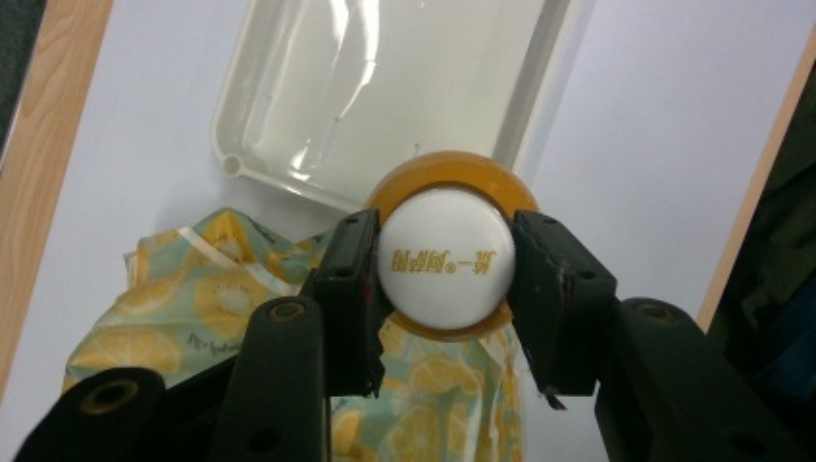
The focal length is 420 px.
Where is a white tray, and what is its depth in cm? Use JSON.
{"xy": [385, 87], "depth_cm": 30.7}
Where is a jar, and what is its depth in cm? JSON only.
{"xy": [443, 258], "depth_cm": 9.5}
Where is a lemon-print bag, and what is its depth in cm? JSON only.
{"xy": [191, 318], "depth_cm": 23.7}
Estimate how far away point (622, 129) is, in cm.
29.7
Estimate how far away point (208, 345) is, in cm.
24.0
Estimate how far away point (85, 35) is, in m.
0.350
